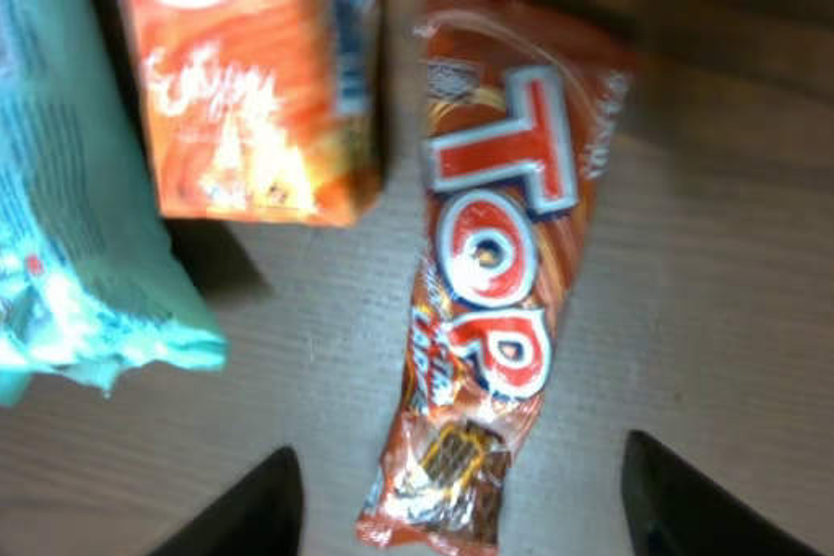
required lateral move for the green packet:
left
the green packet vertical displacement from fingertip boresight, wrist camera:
up: 1.0 centimetres
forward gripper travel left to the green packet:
5.0 centimetres
